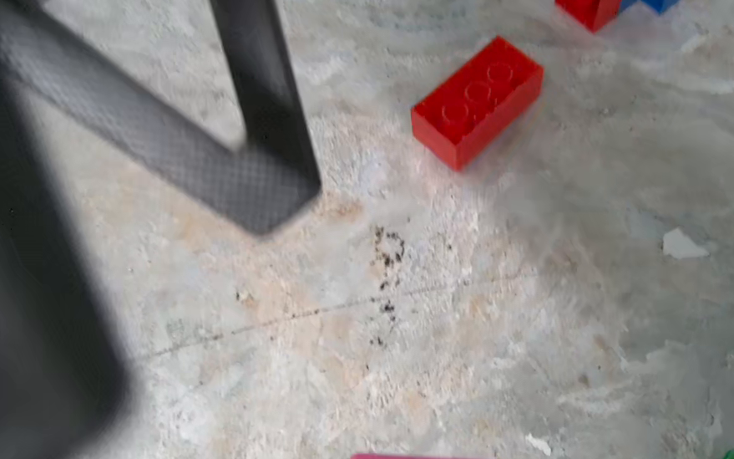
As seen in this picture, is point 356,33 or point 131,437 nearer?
point 131,437

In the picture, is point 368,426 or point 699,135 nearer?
point 368,426

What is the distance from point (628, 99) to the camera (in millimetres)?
300

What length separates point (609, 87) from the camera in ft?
0.999

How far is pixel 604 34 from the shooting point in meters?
0.322

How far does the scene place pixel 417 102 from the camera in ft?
1.016

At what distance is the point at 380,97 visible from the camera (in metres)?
0.314

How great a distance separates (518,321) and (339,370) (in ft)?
0.268

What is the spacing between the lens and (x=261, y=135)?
0.332 feet

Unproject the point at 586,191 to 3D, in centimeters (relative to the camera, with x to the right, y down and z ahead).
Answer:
(11.2, -1.7, 27.5)

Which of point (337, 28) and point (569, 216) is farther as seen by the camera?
point (337, 28)

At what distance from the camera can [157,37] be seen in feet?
1.153

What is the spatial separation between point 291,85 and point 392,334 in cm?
16.4

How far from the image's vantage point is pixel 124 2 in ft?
1.210

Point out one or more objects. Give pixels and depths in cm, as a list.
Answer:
- loose red brick (478, 100): 28.7 cm

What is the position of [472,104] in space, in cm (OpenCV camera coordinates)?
(5.5, -5.8, 28.6)

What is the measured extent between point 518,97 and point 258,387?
18.3 cm

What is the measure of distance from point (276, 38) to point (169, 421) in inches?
7.42
